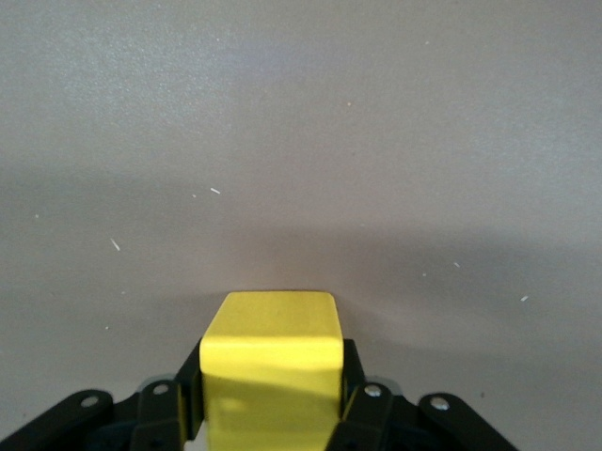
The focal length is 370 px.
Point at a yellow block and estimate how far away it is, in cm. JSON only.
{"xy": [270, 343], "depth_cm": 12.5}
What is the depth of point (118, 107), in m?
0.160
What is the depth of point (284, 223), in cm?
16.7
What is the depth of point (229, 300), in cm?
16.1
